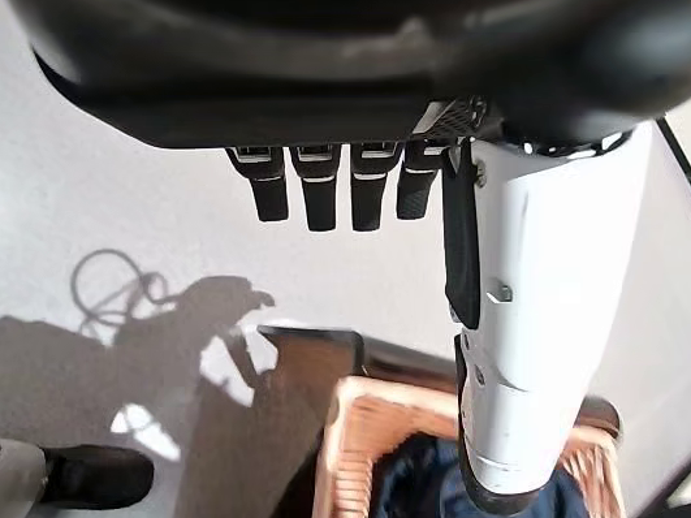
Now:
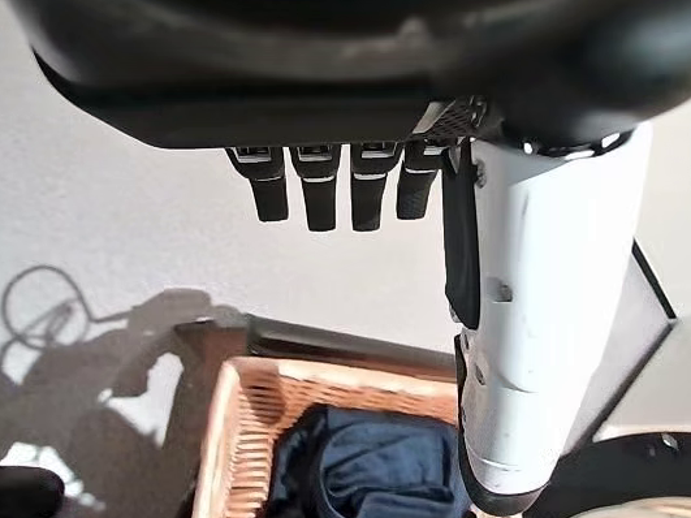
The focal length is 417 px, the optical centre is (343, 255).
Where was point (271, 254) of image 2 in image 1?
[350, 260]
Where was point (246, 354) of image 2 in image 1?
[355, 374]
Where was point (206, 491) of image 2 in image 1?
[324, 516]
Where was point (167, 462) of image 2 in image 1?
[245, 458]
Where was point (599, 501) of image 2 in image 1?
out of view
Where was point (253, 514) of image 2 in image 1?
out of view
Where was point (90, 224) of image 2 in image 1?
[187, 222]
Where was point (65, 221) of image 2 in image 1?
[166, 218]
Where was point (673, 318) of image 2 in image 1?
out of view
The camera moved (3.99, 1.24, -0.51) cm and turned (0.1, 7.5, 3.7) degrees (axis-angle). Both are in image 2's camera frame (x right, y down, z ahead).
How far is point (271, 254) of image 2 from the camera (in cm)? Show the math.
Match in image 1: (350, 260)
Lens distortion: small
Corrected for the turn = (350, 260) rotated by (-0.1, -7.5, -3.7) degrees = (296, 262)
Shift in x = 296 - 271 = 25 px
Pixels from centre = 296 - 343 = -47 px
Depth = (focal length * move right - pixels from centre * move ahead) / shift = (417 * 3.99 - (-47) * (-0.51)) / 25 = (1663.83 - 23.97) / 25 = 1639.86 / 25 = 65.6 cm
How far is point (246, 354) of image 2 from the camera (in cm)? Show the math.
Match in image 1: (355, 374)
Lens distortion: small
Corrected for the turn = (355, 374) rotated by (-0.1, -7.5, -3.7) degrees = (308, 376)
Shift in x = 308 - 246 = 62 px
Pixels from centre = 308 - 343 = -35 px
Depth = (focal length * move right - pixels from centre * move ahead) / shift = (417 * 3.99 - (-35) * (-0.51)) / 62 = (1663.83 - 17.85) / 62 = 1645.98 / 62 = 26.5 cm
